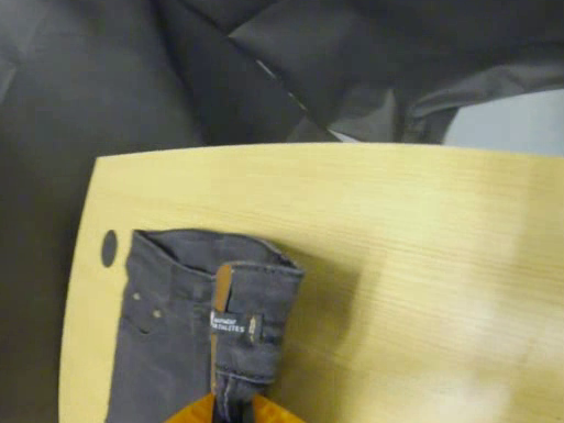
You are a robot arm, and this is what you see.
(1) Not the pixel distance, the real one: how far is the point at (156, 370) from the point at (142, 130)?
(a) 0.696 m
(b) 0.436 m
Solution: (b)
(2) Could you figure out which of the point at (253, 146) and the point at (317, 409) is farther away?
(a) the point at (253, 146)
(b) the point at (317, 409)
Solution: (a)
(3) Looking at this photo, what's the depth of the point at (156, 370)?
(a) 0.510 m
(b) 0.288 m
(c) 0.163 m
Solution: (b)
(4) With the point at (205, 408) as zero, what's the depth of the point at (142, 130)?
(a) 1.879 m
(b) 0.904 m
(c) 0.435 m
Solution: (c)
(5) What depth does the camera see the point at (470, 33) at?
(a) 0.385 m
(b) 0.593 m
(c) 0.915 m
(d) 0.250 m
Solution: (b)
(6) What depth would a depth sensor at the camera report for the point at (205, 196)?
(a) 0.329 m
(b) 0.199 m
Solution: (a)
(7) Let me check the distance from the point at (205, 408) to the point at (317, 409).
(a) 0.222 m
(b) 0.067 m
(c) 0.122 m
Solution: (c)
(8) What's the as-the-crow-flies distance from the point at (205, 196) to the point at (253, 146)?
(a) 0.073 m
(b) 0.046 m
Solution: (a)
